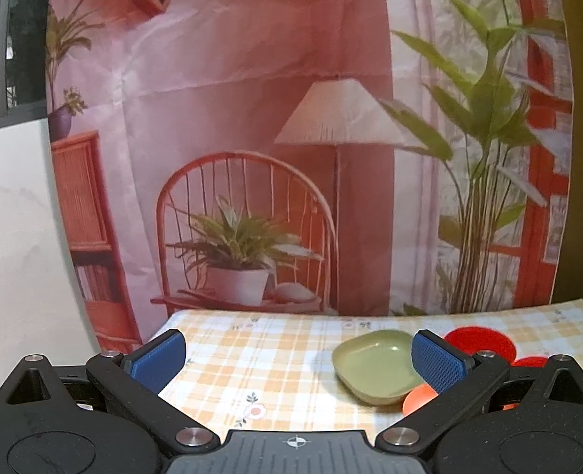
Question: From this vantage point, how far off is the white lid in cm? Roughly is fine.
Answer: I don't see a white lid.

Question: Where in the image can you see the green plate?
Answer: column 375, row 365

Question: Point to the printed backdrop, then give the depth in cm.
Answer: column 304, row 144, 65 cm

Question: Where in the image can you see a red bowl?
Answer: column 480, row 339

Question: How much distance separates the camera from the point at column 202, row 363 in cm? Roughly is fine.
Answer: Approx. 54 cm.

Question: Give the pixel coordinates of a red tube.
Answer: There isn't a red tube in this view.

